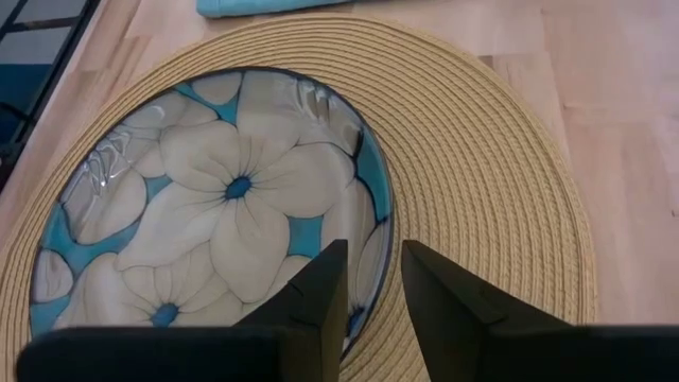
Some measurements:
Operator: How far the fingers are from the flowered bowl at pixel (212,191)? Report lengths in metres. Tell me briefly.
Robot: Distance from the fingertips to the flowered bowl: 0.142 meters.
